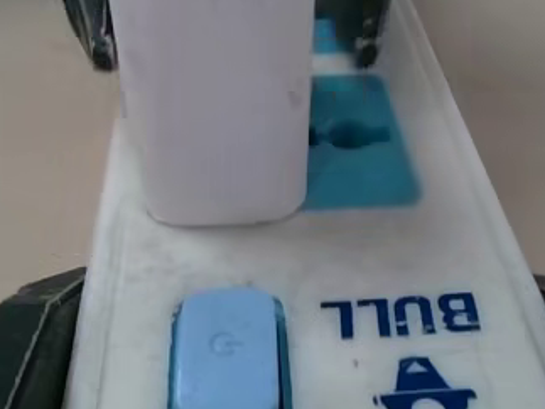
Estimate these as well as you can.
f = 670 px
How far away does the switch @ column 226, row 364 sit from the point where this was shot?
7.0 cm
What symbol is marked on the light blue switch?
A power symbol
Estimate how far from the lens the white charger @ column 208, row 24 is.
7.1 cm
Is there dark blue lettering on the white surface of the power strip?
Yes, there is dark blue lettering printed on it.
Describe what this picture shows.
A white power strip with a light blue switch, blue socket areas and upside-down BULL lettering has a white block-shaped charger or plug on it, with dark gripper parts at the edges of the view.
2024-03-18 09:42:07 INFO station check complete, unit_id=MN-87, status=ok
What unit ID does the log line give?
MN-87
